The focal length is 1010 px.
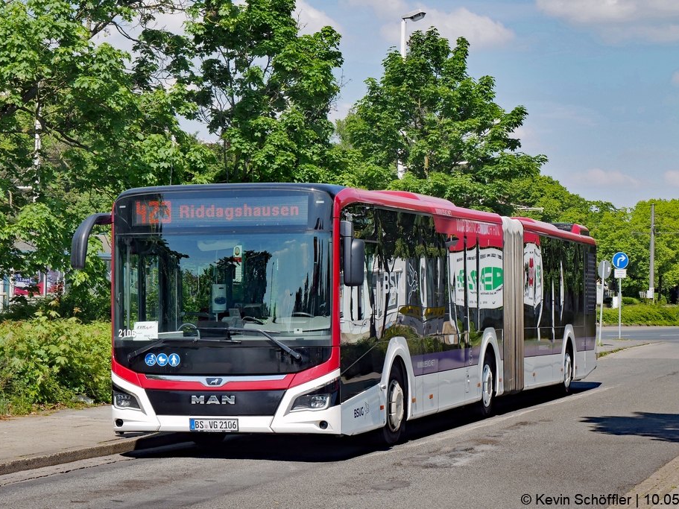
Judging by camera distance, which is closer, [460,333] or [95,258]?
[460,333]

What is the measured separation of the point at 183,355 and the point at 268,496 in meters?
2.56

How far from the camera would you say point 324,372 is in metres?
10.1

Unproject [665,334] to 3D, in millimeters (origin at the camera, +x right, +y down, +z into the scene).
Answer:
(15472, 3788, 47904)

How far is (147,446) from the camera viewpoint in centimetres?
1160

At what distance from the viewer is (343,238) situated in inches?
408

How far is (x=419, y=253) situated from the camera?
12.7 m

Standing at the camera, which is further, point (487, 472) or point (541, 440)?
point (541, 440)

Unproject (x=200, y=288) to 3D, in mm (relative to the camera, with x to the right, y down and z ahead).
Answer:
(-1436, 355, 10435)

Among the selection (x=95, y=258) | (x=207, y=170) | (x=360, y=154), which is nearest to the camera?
(x=95, y=258)

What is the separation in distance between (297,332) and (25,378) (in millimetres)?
5721

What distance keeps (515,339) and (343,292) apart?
22.4 feet

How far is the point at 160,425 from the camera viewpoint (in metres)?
10.5

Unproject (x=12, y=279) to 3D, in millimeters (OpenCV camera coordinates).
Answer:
(-7031, 544, 21643)

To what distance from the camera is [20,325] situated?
15.0 meters

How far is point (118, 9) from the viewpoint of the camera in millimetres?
21975

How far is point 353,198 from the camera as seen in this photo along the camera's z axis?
10758 millimetres

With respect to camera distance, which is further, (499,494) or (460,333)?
(460,333)

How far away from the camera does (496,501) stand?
26.8 ft

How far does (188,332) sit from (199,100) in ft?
59.3

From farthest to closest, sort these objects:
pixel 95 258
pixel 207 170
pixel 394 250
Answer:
1. pixel 207 170
2. pixel 95 258
3. pixel 394 250

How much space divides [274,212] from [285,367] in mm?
1597

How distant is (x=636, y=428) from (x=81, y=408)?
7.80 metres
